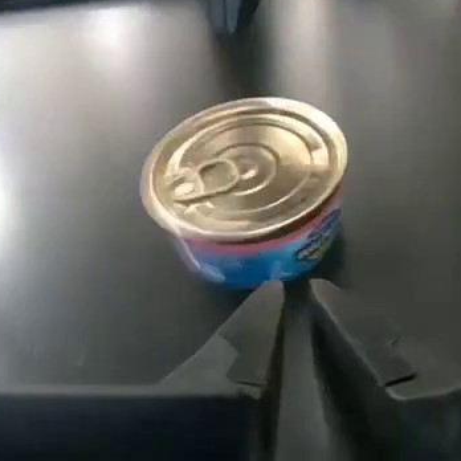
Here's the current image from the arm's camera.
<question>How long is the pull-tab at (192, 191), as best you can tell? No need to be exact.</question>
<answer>3 centimeters</answer>
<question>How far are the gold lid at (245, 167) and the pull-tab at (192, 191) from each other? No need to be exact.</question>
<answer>2 centimeters</answer>
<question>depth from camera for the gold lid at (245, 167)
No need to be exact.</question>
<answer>17 centimeters</answer>
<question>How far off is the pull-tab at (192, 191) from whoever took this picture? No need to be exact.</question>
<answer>17 centimeters</answer>
